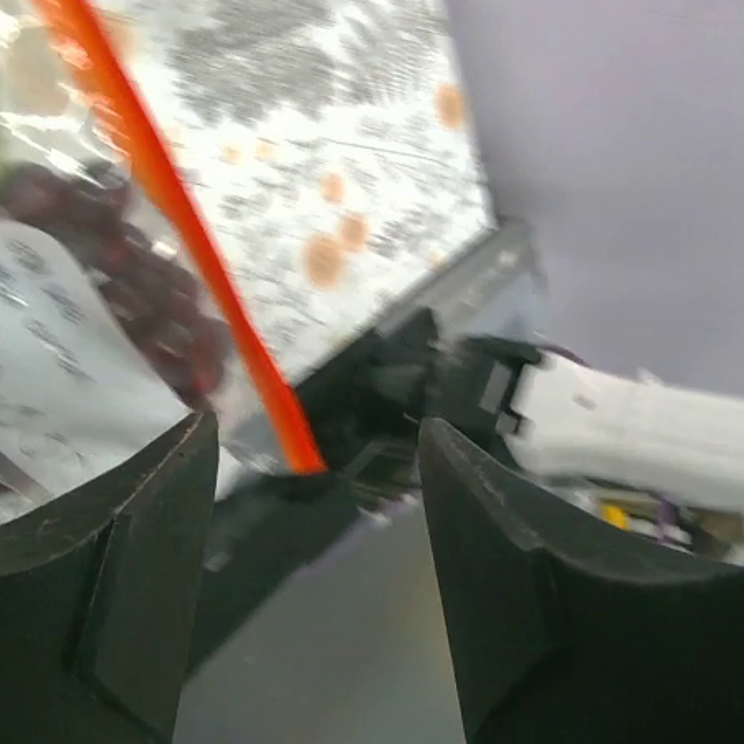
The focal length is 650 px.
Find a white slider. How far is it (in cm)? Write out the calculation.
Location: (708, 450)
Edge pixels: (681, 501), (702, 394)
Span in pixels = √((702 - 681)² + (501 - 394)²) = 109 px
Real span ≈ 5.9 cm
Distance from the camera = focal length · real span / span in pixels = 650 · 5.9 / 109 = 35.2 cm
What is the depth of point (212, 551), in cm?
42.1
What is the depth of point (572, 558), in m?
0.070
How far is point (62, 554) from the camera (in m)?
0.070
